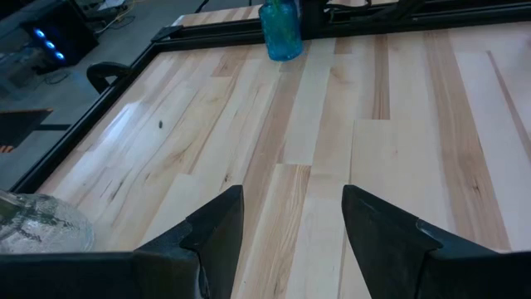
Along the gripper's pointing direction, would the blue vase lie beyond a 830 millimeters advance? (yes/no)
no
